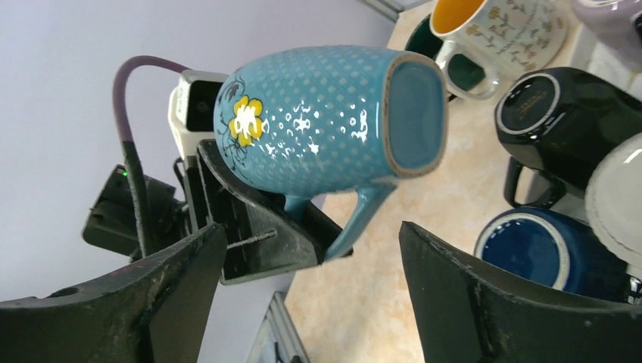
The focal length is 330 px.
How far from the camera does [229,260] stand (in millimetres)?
212

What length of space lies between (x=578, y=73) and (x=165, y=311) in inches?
10.80

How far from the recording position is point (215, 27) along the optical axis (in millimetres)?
636

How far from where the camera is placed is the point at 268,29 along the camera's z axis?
0.670 m

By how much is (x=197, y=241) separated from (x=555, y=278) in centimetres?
21.8

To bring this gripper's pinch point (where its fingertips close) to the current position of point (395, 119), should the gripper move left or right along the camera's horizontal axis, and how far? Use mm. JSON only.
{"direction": "right", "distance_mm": 32}

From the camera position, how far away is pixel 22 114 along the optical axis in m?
0.564

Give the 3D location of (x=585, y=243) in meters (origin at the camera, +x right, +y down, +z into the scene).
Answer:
(0.169, 0.038, 0.206)

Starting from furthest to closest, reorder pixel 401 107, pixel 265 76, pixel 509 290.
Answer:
pixel 265 76 > pixel 401 107 > pixel 509 290

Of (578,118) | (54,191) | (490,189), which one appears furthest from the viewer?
(54,191)

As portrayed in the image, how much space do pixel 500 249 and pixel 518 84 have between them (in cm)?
12.6

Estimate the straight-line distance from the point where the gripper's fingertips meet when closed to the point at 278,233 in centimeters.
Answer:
4.5

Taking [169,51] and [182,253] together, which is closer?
[182,253]

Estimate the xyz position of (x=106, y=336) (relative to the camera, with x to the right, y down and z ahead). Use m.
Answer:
(-0.044, 0.031, 0.066)

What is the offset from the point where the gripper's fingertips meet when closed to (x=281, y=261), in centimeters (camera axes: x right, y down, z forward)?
(-1.9, 2.4, 3.9)

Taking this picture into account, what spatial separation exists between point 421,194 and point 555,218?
256 mm

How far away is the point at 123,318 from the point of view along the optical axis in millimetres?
71

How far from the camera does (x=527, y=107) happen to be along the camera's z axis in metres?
0.236

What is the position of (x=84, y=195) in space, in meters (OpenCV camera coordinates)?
(-0.455, 0.023, 0.623)

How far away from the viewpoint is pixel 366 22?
0.737 m

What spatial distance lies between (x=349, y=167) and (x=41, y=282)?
771 mm

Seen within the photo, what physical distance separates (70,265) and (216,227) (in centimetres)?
69.4

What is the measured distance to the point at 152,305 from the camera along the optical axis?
8.4cm

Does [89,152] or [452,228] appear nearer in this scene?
[452,228]

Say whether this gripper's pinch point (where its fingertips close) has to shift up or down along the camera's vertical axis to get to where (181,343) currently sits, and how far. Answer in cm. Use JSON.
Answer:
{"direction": "down", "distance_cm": 3.0}

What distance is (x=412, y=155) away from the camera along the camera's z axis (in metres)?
0.133

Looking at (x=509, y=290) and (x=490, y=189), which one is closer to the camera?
(x=509, y=290)
